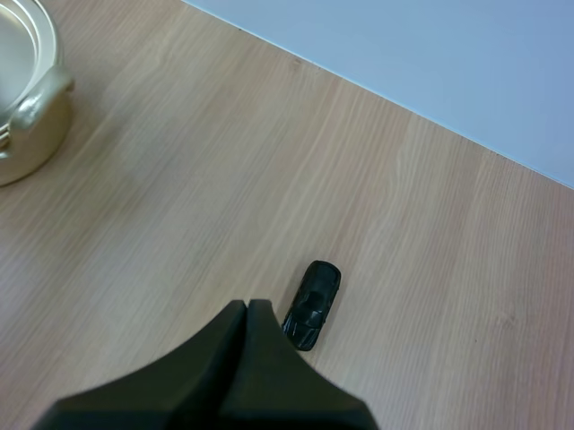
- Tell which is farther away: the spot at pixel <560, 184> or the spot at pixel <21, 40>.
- The spot at pixel <560, 184>
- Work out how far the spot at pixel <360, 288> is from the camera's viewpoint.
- 28.8 centimetres
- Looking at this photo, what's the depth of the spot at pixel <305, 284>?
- 26.4 centimetres
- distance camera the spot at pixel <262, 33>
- 35.7 centimetres
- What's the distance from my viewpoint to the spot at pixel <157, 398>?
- 5.2 centimetres
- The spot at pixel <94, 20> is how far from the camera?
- 33.7 centimetres
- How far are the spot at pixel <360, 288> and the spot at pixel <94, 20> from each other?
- 35.8 centimetres
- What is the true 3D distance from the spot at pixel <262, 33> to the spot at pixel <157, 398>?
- 37.6 centimetres
